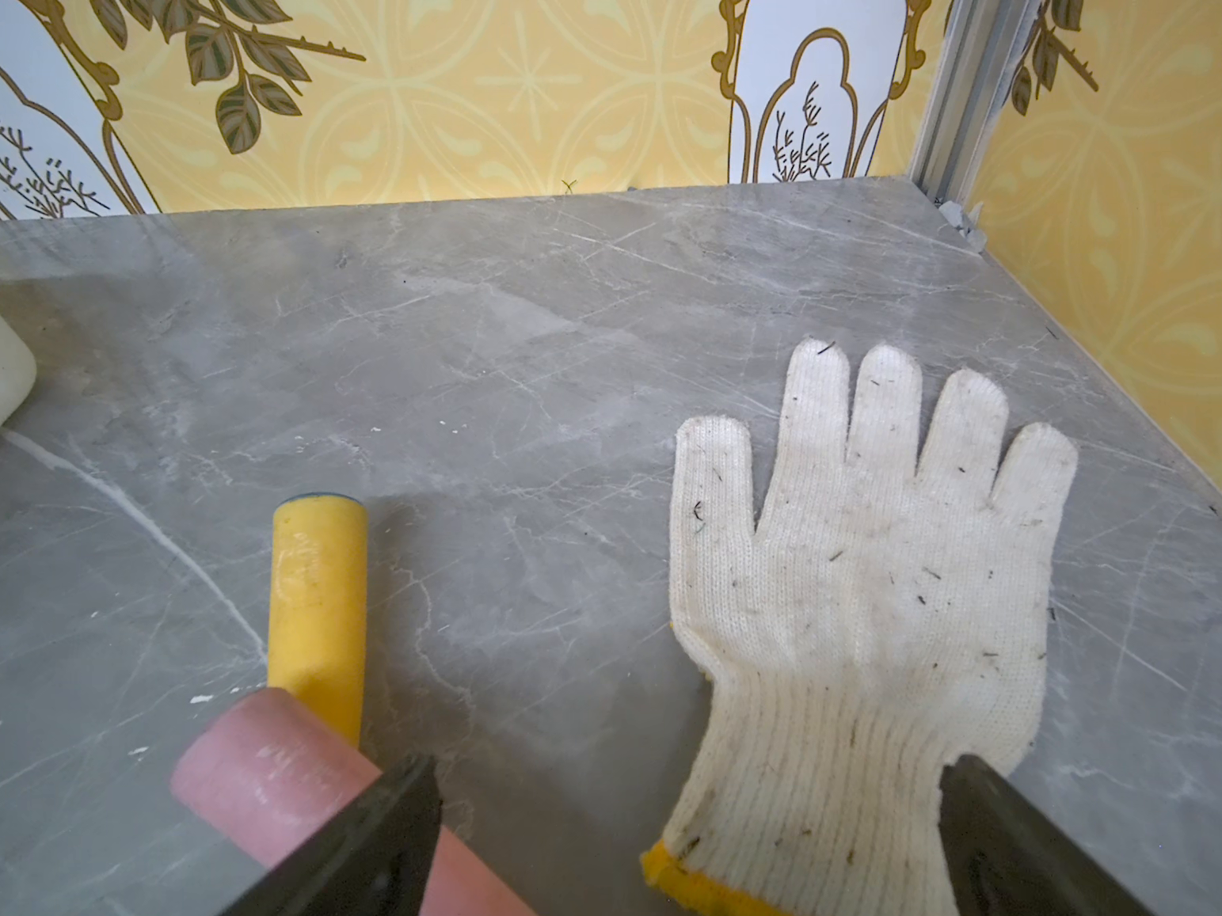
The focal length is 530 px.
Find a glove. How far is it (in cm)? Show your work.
Location: (857, 591)
Endpoints: (671, 622), (1046, 674)
Apparent size = √((1046 - 671)² + (674 - 622)²) = 379 px
Actual size ≈ 11.9 cm
Distance from the camera = focal length · actual size / apparent size = 530 · 11.9 / 379 = 16.6 cm
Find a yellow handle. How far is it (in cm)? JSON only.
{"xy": [318, 591], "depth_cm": 15.3}
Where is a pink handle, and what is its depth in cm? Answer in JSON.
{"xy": [273, 773], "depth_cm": 11.3}
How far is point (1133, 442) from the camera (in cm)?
24.6
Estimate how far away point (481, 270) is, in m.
0.329
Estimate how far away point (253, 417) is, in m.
0.243
